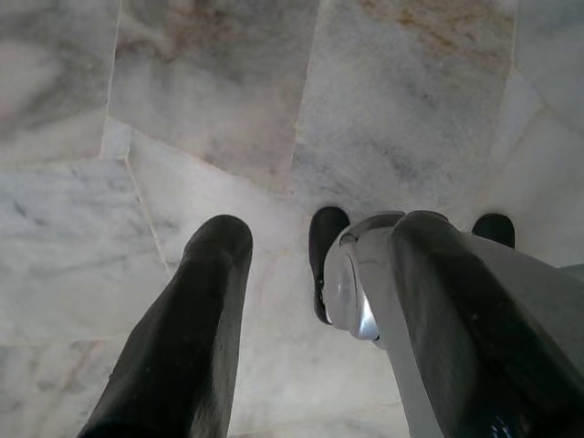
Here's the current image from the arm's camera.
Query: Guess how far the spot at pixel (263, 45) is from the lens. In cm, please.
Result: around 57.7 cm
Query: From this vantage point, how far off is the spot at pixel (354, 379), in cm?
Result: around 63.6 cm
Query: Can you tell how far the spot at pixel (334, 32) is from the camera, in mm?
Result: around 573 mm
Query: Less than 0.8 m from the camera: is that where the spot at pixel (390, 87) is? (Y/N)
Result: Y
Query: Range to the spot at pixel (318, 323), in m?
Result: around 0.631 m
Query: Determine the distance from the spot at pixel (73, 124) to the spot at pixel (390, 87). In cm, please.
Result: around 52.1 cm
